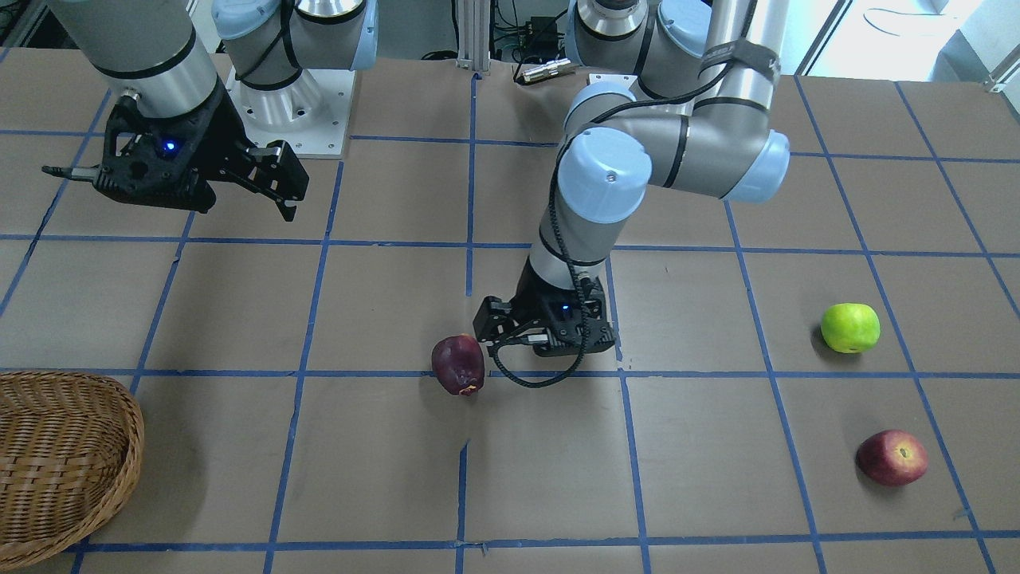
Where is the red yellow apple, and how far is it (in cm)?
(893, 458), 75.8 cm
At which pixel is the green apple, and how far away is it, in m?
(849, 328), 0.846 m
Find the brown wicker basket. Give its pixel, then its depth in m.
(72, 442), 0.757 m
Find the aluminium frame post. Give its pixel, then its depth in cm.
(474, 17), 109.0 cm
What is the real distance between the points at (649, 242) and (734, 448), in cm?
37.2
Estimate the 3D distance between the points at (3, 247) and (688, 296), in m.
1.144
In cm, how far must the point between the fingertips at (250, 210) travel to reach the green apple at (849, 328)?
84.6
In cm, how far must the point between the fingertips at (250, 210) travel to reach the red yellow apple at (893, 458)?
87.7
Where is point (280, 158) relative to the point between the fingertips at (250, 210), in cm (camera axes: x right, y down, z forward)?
7.1, -3.4, -9.1
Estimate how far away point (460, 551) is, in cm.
73.2
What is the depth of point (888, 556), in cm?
74.9
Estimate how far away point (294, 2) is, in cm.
89.3
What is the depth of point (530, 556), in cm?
73.0
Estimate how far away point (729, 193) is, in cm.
56.2
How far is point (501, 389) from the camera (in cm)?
83.7
